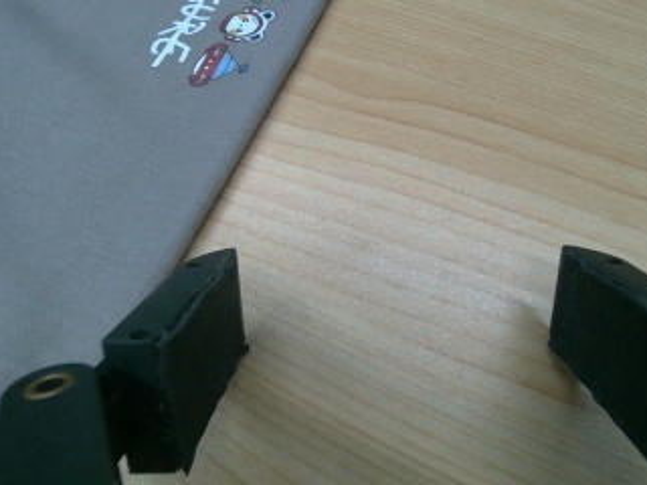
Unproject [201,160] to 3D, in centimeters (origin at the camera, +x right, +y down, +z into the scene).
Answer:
(-3.9, -2.6, 14.5)

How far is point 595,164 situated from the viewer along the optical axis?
136 millimetres

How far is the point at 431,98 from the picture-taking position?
15.5cm

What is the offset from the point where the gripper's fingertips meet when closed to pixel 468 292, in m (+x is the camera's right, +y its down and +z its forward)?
(0.022, 0.008, 0.010)

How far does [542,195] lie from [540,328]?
44 millimetres

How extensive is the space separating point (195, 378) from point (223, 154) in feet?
0.300

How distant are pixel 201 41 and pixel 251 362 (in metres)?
0.125

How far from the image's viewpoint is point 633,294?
2.65 inches

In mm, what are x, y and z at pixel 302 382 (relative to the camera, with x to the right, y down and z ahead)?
(-5, 36, 114)

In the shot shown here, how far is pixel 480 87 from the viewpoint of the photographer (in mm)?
155

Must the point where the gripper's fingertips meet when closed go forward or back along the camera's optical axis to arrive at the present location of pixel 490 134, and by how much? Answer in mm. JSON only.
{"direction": "forward", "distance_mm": 34}

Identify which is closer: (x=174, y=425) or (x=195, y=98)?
(x=174, y=425)

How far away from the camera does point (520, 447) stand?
0.334ft

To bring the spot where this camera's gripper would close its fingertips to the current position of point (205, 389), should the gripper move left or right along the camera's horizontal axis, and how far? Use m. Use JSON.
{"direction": "left", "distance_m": 0.039}

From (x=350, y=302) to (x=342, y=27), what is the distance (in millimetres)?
115

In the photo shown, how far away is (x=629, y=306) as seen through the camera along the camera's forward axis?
6.8cm

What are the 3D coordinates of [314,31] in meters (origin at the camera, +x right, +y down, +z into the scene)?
(-0.003, -0.084, 0.176)

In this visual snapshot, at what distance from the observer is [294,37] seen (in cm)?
17.0

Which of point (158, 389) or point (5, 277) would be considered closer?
point (158, 389)

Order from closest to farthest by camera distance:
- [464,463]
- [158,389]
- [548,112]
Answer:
[158,389] < [464,463] < [548,112]

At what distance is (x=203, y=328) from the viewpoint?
0.077 metres

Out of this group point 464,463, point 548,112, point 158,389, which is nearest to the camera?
point 158,389

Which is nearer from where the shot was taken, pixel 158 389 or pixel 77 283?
pixel 158 389

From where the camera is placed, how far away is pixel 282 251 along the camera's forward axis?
0.436 feet

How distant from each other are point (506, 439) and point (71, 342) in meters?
0.105

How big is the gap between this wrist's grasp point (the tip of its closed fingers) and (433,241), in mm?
24

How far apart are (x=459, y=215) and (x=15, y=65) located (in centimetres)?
17.3
